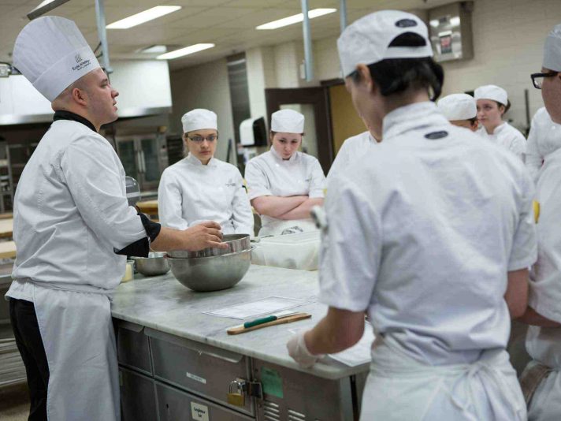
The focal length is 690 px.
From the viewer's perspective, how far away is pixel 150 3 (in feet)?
21.6

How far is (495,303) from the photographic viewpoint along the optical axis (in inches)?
49.7

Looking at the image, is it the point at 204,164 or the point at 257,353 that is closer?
the point at 257,353

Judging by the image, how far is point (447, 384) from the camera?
1.26 m

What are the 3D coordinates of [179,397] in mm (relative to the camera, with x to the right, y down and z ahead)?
(-323, 598, 2205)

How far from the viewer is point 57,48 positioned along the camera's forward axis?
231cm

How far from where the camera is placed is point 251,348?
1766 millimetres

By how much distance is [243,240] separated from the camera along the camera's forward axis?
2.52 metres

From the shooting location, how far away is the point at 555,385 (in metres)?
1.58

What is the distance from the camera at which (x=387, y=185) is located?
3.90 feet

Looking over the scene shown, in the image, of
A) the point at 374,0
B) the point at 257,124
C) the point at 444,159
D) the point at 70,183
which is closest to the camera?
the point at 444,159

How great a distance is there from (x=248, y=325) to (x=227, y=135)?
960 centimetres

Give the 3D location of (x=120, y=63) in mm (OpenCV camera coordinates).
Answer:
(-2238, -2061, 9693)

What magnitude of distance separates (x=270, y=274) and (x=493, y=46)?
610 centimetres

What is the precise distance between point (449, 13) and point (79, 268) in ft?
23.0

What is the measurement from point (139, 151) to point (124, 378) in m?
8.17

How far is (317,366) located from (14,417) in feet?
9.55

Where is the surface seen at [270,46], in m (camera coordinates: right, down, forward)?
(-0.15, -2.46, 10.33)

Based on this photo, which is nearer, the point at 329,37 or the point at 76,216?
the point at 76,216

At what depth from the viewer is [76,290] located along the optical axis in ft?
7.41

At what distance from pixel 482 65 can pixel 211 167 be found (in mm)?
4985

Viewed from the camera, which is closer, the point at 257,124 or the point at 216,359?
the point at 216,359

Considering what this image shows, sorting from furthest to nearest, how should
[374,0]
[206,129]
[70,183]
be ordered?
[374,0], [206,129], [70,183]
